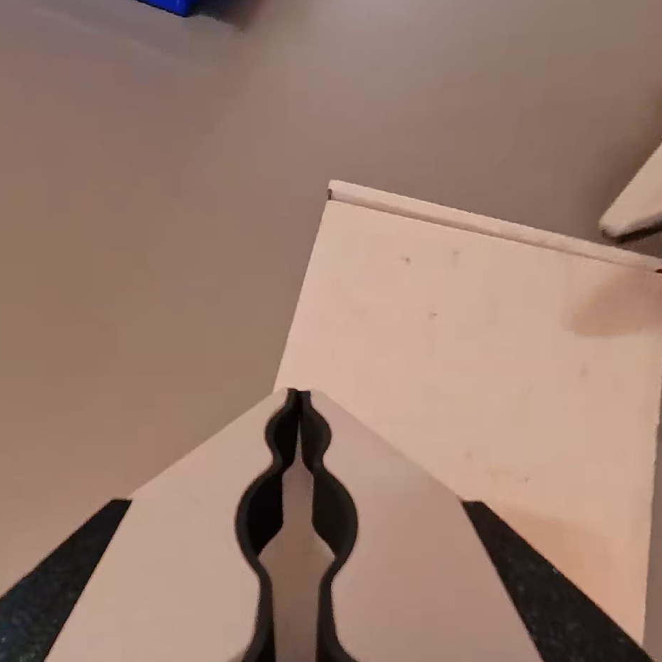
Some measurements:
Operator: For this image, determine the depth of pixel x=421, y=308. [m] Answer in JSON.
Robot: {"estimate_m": 0.171}
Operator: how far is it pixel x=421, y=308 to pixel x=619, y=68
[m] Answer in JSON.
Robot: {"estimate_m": 0.208}
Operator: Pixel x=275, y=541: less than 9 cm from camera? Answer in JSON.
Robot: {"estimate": false}
